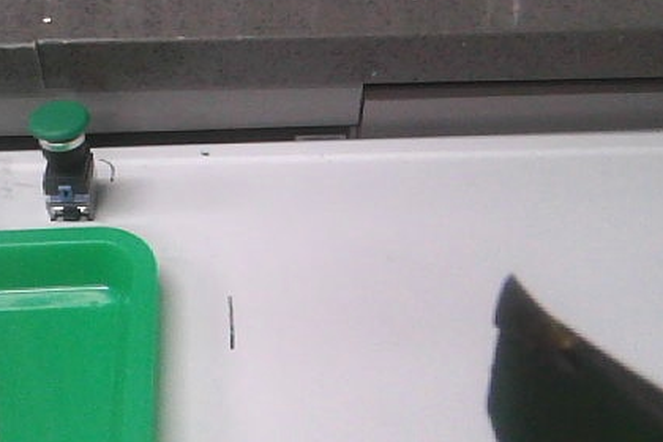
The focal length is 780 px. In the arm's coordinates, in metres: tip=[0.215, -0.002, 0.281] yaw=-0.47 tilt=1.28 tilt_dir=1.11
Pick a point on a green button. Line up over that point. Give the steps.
Green button: pixel (63, 161)
Going straight down, the gripper lands: below the picture
Gap right in the picture ≈ -0.112 m
Gap up in the picture ≈ 0.315 m
Picture right, in the arm's axes = (cos(yaw), sin(yaw)) = (cos(-0.47), sin(-0.47)) = (0.892, -0.453)
Picture up, in the arm's axes = (-sin(yaw), cos(yaw)) = (0.453, 0.892)
Move = gap right * picture right + gap up * picture up = -0.112 * (0.892, -0.453) + 0.315 * (0.453, 0.892) = (0.043, 0.332) m
New position = tip + move = (0.215, -0.002) + (0.043, 0.332) = (0.258, 0.330) m
Length of the move = sqrt(0.043^2 + 0.332^2) = 0.335 m
Lined up to begin with (within 0.02 m)? 0.335 >= 0.02, so no
